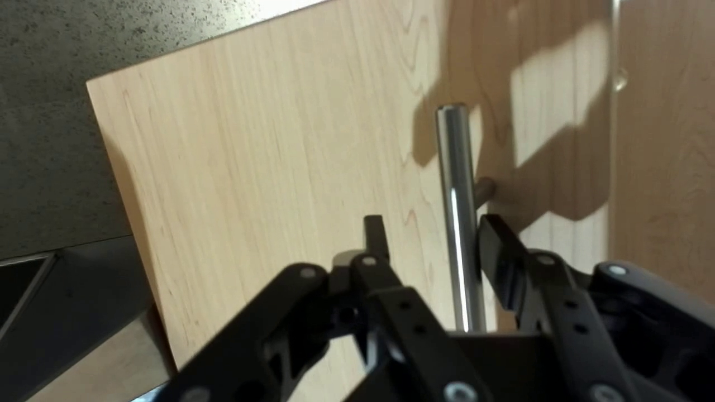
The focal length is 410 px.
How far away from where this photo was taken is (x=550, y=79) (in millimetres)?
190

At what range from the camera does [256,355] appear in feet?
0.284

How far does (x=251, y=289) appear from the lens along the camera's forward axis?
370 mm

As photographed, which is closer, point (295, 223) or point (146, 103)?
point (295, 223)

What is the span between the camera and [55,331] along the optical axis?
59.2cm

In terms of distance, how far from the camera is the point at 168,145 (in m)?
0.358

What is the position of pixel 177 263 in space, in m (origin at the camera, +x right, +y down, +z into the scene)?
(-0.175, 0.059, 0.395)

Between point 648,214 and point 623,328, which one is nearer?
point 623,328

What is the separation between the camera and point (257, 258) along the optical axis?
1.154 ft

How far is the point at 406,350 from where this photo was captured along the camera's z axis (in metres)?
0.081

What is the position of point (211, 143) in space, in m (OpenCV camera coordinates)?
(-0.121, -0.048, 0.335)

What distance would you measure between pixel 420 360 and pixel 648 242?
0.553 m

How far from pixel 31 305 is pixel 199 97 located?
49.6 cm

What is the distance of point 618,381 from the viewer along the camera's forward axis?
7.1 centimetres

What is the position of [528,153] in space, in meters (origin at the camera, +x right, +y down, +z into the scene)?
(0.083, -0.024, 0.203)

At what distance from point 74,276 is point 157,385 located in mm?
365

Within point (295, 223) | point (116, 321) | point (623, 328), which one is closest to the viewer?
point (623, 328)

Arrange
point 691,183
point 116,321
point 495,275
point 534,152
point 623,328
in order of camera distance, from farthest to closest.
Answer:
point 691,183
point 116,321
point 534,152
point 495,275
point 623,328

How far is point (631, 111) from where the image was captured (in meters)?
0.455

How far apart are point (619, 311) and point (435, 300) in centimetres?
14.1

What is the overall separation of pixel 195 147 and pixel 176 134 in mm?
22

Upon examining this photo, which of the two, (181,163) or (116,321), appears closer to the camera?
(181,163)

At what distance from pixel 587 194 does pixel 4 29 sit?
775 mm
